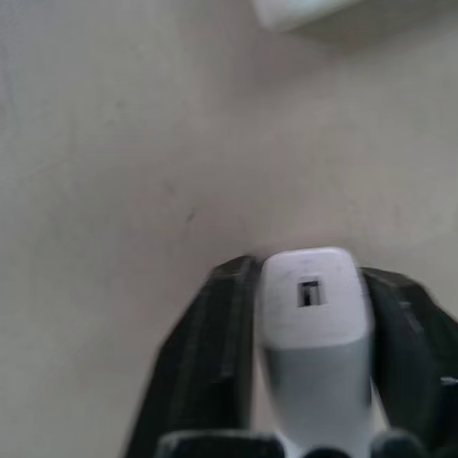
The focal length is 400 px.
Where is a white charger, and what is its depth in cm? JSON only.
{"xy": [314, 316], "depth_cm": 8.4}
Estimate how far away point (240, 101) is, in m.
0.091
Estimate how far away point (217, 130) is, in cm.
9.3
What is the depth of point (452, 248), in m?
0.119
